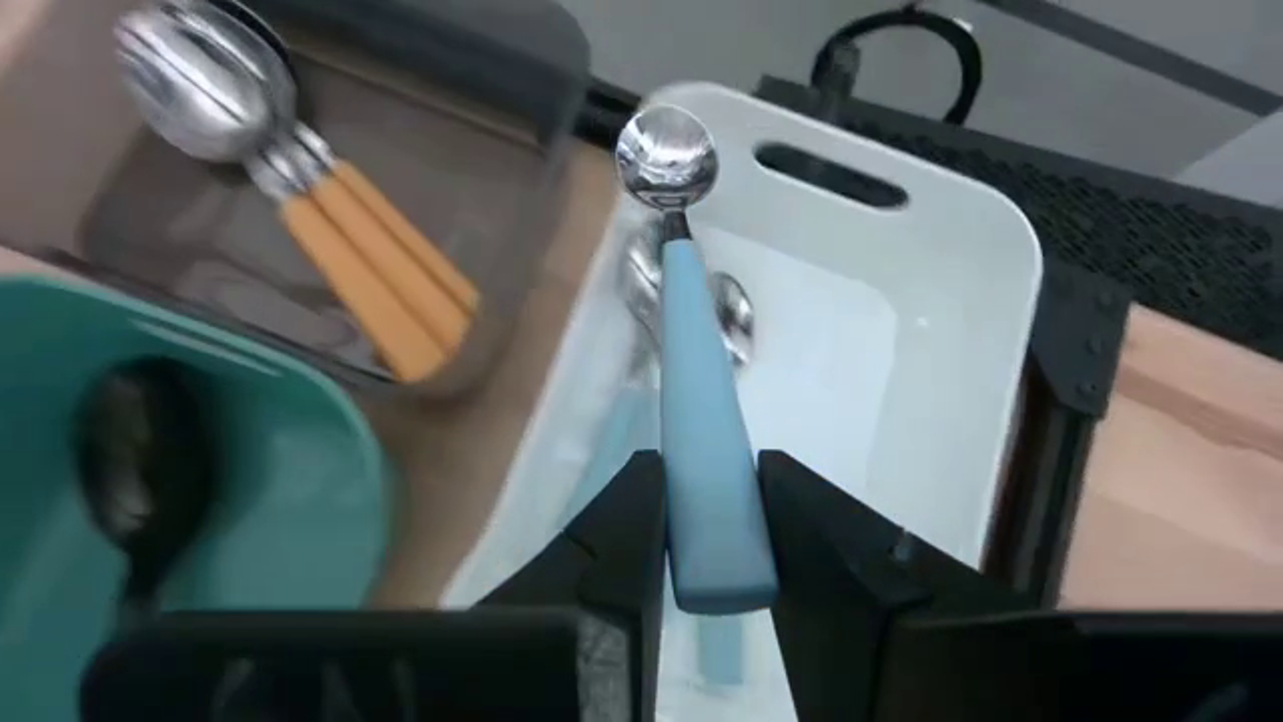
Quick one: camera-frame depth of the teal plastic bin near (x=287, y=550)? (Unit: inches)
I'd say 9.5 inches.
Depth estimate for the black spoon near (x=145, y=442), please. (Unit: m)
Estimated at 0.219 metres.
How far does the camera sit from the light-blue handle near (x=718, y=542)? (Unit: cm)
It's about 8.8 centimetres away.
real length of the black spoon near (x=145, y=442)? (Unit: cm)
It's about 6.9 centimetres long.
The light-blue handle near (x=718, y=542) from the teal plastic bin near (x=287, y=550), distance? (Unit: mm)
Looks like 214 millimetres.
